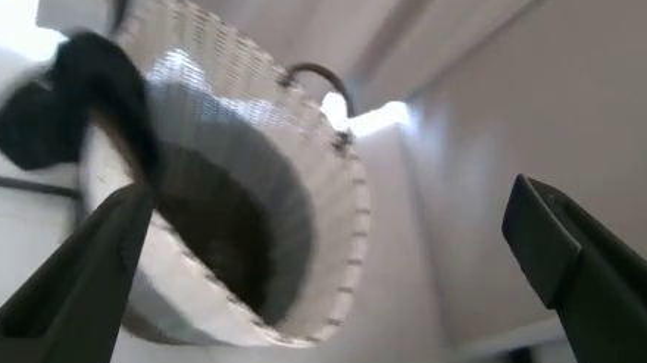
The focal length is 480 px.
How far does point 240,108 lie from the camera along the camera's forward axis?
0.814m

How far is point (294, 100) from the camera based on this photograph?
0.733 meters

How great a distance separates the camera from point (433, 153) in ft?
4.652

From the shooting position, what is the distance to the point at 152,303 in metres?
0.659

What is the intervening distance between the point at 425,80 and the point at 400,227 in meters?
0.430

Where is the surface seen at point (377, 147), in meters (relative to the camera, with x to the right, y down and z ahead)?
(0.157, -0.101, 1.440)

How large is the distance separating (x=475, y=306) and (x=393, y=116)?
0.640 meters

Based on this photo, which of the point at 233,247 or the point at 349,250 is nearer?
the point at 349,250

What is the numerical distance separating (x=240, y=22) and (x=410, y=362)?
0.897 m

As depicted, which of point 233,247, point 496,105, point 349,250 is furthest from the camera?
point 496,105

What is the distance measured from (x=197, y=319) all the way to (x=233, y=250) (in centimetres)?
37.2

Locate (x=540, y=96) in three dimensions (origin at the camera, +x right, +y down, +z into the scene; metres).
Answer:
(0.521, -0.205, 1.188)

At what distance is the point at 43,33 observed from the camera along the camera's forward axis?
102.8 centimetres

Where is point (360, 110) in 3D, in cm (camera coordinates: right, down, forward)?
(10.7, -20.7, 141.7)

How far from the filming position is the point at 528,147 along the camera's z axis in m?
1.184

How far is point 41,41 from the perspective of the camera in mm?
1040

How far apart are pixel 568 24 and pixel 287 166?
79.7 centimetres

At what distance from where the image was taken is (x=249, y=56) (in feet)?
2.436

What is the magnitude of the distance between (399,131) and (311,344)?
107.1 cm

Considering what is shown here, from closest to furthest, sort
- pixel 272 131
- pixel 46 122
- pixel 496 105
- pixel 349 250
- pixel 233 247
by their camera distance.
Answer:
pixel 46 122 < pixel 349 250 < pixel 272 131 < pixel 233 247 < pixel 496 105

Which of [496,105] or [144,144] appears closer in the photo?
[144,144]

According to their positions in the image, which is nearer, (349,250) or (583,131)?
(349,250)

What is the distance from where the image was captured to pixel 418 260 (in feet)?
4.360
